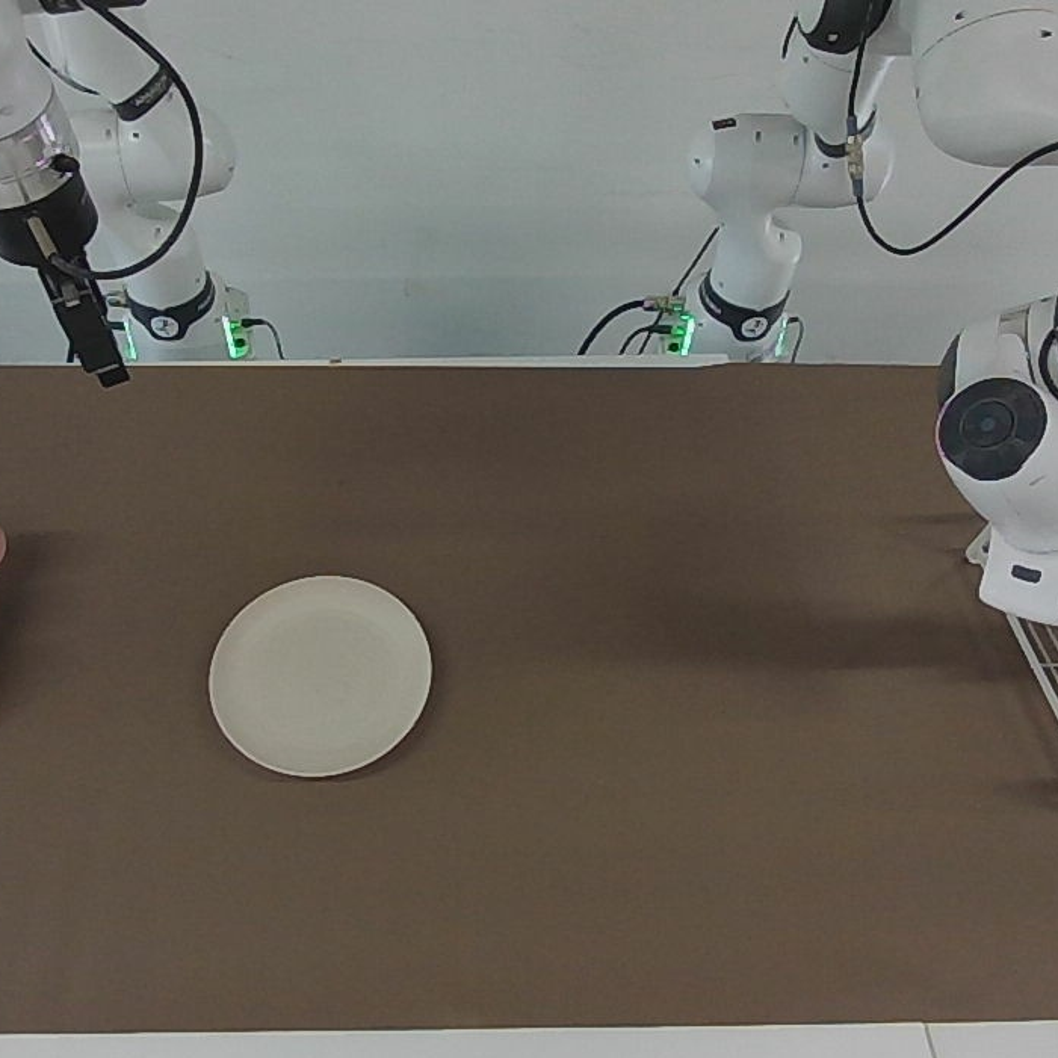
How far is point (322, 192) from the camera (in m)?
1.732
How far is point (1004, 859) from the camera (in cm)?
87.6
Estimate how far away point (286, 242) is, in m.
1.820
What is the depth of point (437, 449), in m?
1.166
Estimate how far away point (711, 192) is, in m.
1.154
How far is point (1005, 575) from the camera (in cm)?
72.7
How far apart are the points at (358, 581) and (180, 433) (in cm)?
33.4
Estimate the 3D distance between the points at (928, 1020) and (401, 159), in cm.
150.9
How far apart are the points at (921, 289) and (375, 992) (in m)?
1.821
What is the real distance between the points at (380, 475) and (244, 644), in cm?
27.9
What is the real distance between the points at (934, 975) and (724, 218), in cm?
89.1
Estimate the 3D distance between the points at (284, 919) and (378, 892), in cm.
8.7
